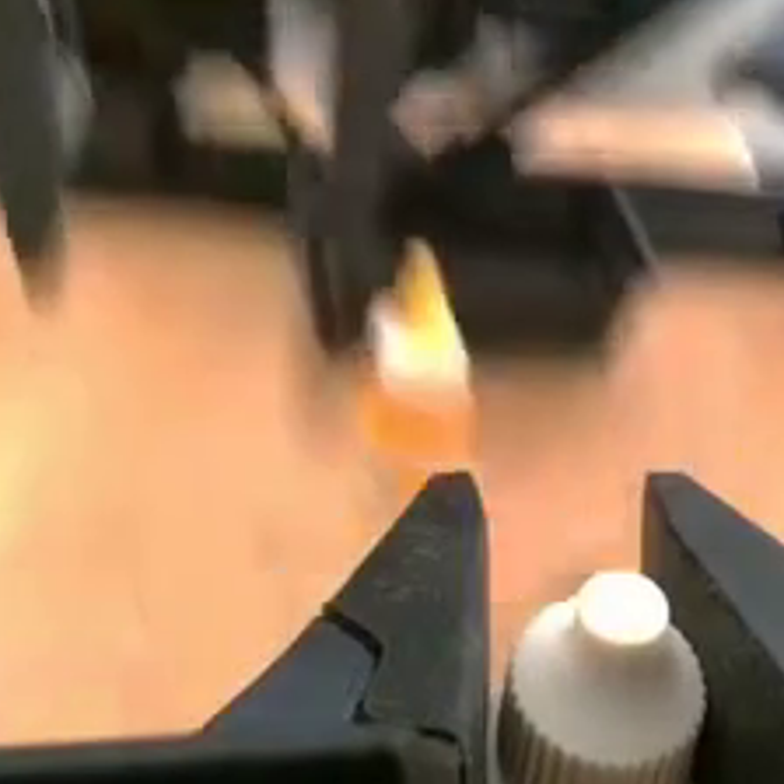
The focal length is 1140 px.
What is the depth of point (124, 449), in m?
0.441
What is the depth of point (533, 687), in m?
0.077
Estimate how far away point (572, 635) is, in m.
0.077
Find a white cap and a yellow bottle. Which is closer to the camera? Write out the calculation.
White cap: pixel (600, 722), depth ≈ 7.4 cm
Yellow bottle: pixel (421, 428), depth ≈ 35.8 cm
Depths: 7.4 < 35.8
Closer to the camera: white cap
